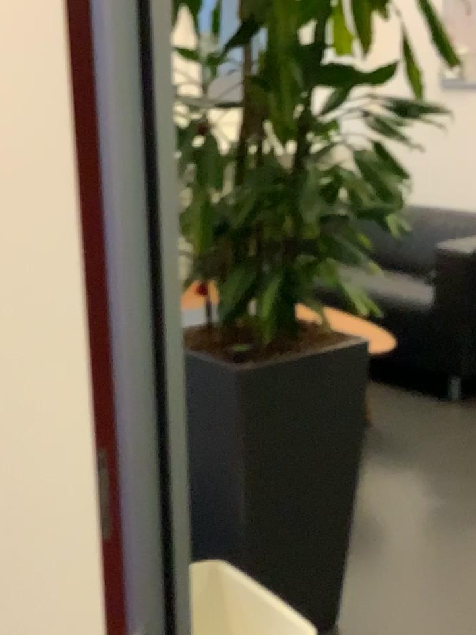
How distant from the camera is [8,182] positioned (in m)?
1.51

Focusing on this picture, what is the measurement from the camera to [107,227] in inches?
60.2

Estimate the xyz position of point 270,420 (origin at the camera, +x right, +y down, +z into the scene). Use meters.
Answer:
(0.07, 0.23, 2.33)

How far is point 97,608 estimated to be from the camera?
1.61 m

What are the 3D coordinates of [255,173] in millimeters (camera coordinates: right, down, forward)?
(37, -308, 2306)

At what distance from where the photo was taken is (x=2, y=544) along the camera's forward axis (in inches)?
66.5

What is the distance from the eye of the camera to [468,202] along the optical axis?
16.4 ft

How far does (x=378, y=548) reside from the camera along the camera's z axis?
121 inches

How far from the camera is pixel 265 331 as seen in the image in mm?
2372

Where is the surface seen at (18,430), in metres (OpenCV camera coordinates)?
(-0.33, 0.17, 1.61)

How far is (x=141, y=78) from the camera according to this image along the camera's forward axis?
1541 millimetres

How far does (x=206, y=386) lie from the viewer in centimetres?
223
